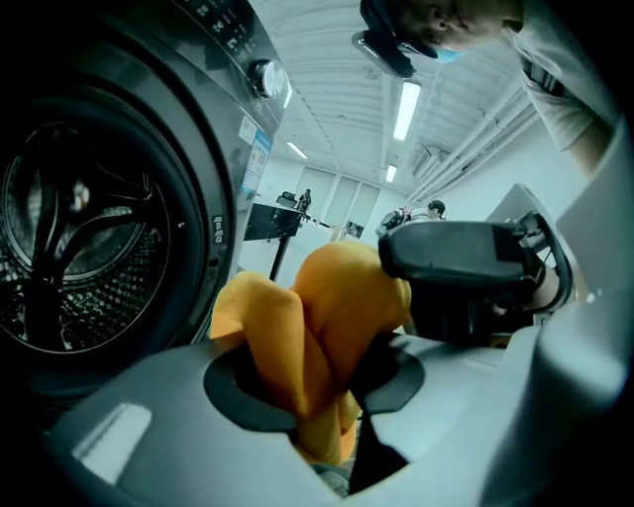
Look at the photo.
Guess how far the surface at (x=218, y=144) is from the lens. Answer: 144 millimeters from the camera.
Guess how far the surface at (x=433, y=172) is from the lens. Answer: 2391 millimeters from the camera.
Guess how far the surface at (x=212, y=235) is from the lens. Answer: 221 millimeters from the camera.
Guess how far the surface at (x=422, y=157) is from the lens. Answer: 2320 millimeters from the camera.
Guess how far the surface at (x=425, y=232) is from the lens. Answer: 55 millimeters from the camera.
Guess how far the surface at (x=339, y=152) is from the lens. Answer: 3998 millimeters from the camera.
